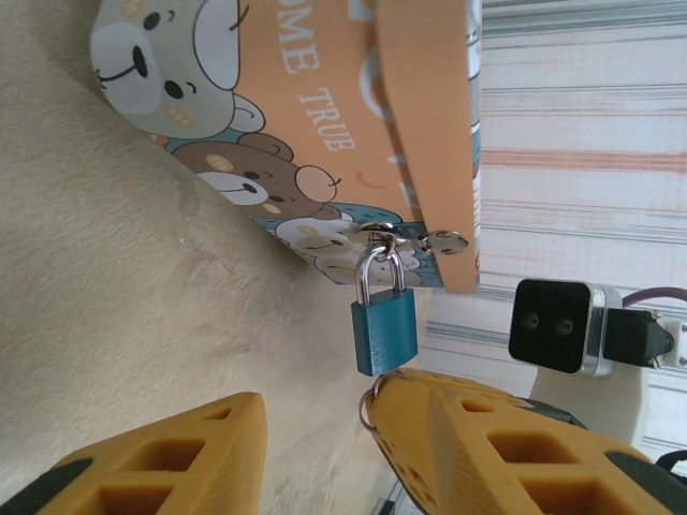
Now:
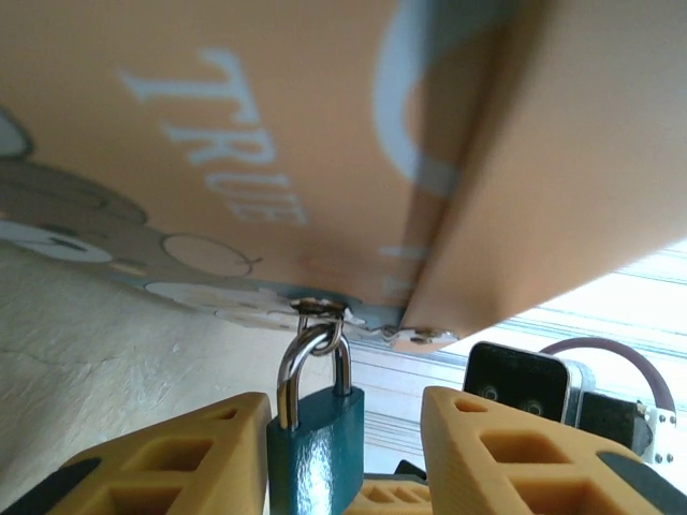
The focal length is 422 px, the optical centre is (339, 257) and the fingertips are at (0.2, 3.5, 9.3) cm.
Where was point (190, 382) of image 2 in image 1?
[301, 315]
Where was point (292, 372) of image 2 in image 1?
[363, 272]
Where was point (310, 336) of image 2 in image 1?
[374, 248]
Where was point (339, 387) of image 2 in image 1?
[396, 286]
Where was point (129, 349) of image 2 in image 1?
[266, 276]
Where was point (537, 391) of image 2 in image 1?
[568, 311]
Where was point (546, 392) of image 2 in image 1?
[575, 310]
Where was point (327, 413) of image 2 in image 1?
[388, 299]
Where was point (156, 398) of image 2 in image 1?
[281, 317]
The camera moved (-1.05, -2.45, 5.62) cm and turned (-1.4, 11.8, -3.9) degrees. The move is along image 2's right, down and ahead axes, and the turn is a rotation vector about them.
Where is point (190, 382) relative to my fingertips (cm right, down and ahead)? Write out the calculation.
Same point in image 1: (301, 315)
Lens distortion: small
Without the rotation = (301, 315) rotated by (1.4, -11.8, 3.9) degrees = (207, 301)
Disparity in y = 301 - 382 = -81 px
Pixels from centre = 301 - 257 = 44 px
Depth = (focal length * move down - pixels from centre * move ahead) / disparity = (422 * (-2.45) - 44 * 5.62) / (-81) = (-1033.9 - 247.28) / (-81) = -1281.18 / (-81) = 15.8 cm
Right of the camera = (x - centre x) * depth / focal length = (190 - 339) * 15.8 / 422 = -5.6 cm
Down from the camera = (y - centre y) * depth / focal length = (382 - 257) * 15.8 / 422 = 4.7 cm
Offset = (right, down, depth) - fingertips = (-5.6, 4.7, 15.8) - (0.2, 3.5, 9.3) = (-5.8, 1.2, 6.5) cm
Between the fingers? no
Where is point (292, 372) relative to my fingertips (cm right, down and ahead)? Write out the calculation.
Same point in image 1: (363, 272)
Lens distortion: small
Without the rotation = (363, 272) rotated by (1.4, -11.8, 3.9) degrees = (275, 260)
Disparity in y = 260 - 372 = -112 px
Pixels from centre = 260 - 257 = 3 px
Depth = (focal length * move down - pixels from centre * move ahead) / disparity = (422 * (-2.45) - 3 * 5.62) / (-112) = (-1033.9 - 16.86) / (-112) = -1050.76 / (-112) = 9.4 cm
Right of the camera = (x - centre x) * depth / focal length = (292 - 339) * 9.4 / 422 = -1.0 cm
Down from the camera = (y - centre y) * depth / focal length = (372 - 257) * 9.4 / 422 = 2.6 cm
Offset = (right, down, depth) - fingertips = (-1.0, 2.6, 9.4) - (0.2, 3.5, 9.3) = (-1.2, -0.9, 0.1) cm
Between the fingers? yes
